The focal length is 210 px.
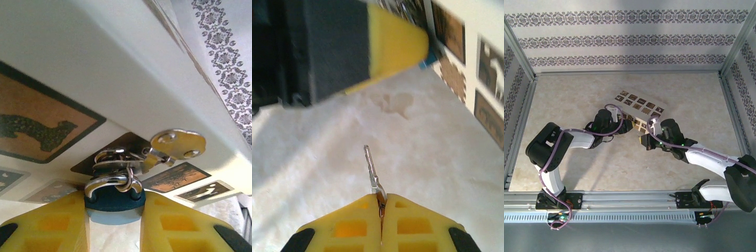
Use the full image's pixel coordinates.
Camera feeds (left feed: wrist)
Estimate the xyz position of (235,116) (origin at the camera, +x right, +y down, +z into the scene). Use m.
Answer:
(0.309, -0.026, 0.601)

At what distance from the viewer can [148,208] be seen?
76 mm

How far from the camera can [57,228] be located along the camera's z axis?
6.9 cm

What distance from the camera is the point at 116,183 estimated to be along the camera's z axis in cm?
7.3

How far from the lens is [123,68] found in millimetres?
41

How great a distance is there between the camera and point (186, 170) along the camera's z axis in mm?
85

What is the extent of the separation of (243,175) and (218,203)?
15.52 inches

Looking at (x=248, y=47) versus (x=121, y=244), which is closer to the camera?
(x=121, y=244)

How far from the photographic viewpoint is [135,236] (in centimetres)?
20.8

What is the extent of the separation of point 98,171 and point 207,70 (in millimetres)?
627

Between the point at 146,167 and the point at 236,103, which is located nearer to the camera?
the point at 146,167

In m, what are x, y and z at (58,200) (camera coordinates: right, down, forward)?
(-0.026, 0.029, 0.079)

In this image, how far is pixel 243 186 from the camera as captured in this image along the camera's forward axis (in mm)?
108

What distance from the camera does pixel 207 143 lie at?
66 millimetres

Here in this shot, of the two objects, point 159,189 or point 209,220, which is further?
point 159,189

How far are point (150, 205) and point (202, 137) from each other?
0.110 feet

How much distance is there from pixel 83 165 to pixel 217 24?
0.654 m
